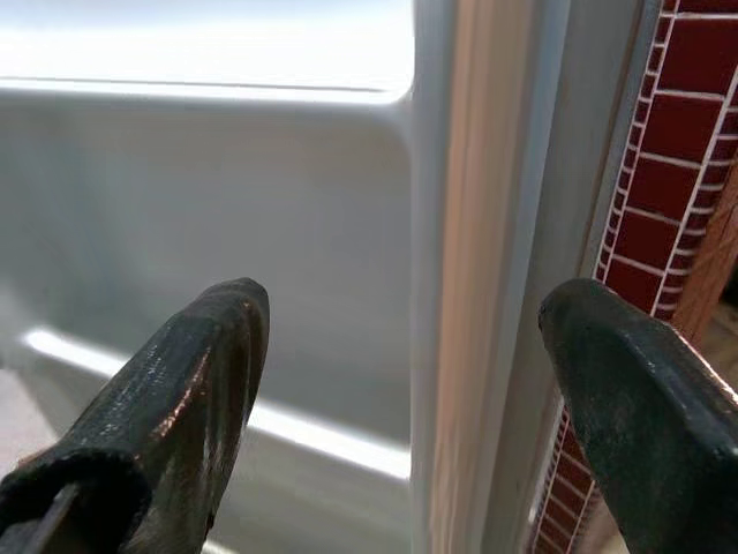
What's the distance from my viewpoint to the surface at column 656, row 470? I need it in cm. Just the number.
6.4
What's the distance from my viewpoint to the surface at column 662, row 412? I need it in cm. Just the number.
6.3
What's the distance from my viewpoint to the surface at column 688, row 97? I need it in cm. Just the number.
37.3
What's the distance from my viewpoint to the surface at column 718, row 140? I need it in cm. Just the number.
36.9
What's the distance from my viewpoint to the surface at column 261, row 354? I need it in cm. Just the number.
9.3
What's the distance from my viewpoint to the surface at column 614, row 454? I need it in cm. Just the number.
7.2
